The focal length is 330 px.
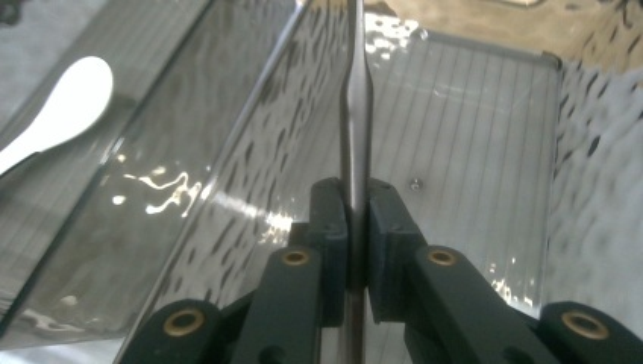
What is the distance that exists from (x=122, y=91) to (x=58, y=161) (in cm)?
6.0

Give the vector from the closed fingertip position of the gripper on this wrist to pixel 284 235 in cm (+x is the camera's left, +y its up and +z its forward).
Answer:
(2.9, -2.3, 7.0)

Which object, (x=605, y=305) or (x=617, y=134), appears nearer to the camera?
(x=605, y=305)

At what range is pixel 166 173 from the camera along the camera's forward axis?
0.155 m

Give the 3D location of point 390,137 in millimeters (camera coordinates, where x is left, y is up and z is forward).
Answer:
(-43, 28, 205)

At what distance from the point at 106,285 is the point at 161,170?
0.176 ft

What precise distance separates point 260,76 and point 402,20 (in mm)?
112

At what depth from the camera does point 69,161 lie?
0.674 feet

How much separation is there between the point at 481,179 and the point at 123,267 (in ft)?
0.628

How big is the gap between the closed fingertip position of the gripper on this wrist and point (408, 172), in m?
0.094

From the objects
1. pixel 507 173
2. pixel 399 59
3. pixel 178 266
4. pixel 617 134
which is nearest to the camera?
pixel 178 266

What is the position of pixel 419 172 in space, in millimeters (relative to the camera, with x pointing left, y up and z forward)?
(-58, 6, 195)

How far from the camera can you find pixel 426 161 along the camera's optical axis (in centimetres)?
19.8

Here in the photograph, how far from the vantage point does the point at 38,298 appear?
0.108 meters

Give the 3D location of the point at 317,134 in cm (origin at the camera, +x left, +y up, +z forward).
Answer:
(0.2, 3.0, 20.6)

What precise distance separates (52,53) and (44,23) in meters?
0.020

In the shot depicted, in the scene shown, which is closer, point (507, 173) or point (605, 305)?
point (605, 305)

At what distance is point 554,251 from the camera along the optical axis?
16.8 centimetres

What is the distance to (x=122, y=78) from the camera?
23.0 centimetres

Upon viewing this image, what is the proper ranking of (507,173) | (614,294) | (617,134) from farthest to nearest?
(507,173) > (617,134) > (614,294)

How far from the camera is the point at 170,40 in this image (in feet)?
0.797

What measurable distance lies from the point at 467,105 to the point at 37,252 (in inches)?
10.68

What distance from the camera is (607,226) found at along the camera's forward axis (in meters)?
0.137

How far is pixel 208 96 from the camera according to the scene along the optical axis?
17.2 centimetres

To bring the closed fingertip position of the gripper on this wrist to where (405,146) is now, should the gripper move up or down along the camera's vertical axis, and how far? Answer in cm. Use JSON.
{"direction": "up", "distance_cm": 2.8}

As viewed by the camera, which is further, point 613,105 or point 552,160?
point 552,160

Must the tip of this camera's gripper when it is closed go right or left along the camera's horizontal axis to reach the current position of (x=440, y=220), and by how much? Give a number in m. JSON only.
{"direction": "right", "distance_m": 0.058}
